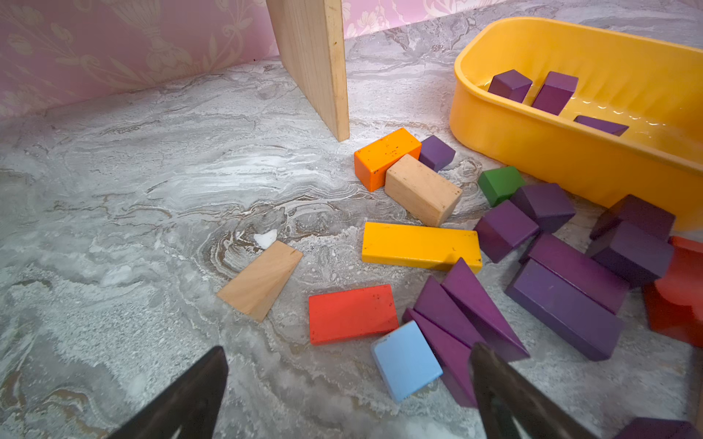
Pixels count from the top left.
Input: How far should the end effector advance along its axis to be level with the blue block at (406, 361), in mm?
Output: 28 mm
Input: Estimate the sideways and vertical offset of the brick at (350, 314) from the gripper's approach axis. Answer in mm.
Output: right by 1 mm and down by 46 mm
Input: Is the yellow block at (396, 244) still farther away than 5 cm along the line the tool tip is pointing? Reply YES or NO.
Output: YES
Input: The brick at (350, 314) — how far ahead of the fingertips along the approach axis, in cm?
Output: 6.0 cm
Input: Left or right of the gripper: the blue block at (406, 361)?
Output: right
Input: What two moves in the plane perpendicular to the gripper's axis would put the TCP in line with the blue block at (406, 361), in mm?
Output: right by 33 mm and down by 46 mm
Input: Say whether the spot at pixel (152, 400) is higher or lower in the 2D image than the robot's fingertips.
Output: lower
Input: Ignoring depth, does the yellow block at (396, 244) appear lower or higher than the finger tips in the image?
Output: higher
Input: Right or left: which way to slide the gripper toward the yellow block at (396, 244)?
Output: right
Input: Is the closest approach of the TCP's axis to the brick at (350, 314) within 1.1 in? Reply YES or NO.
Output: NO
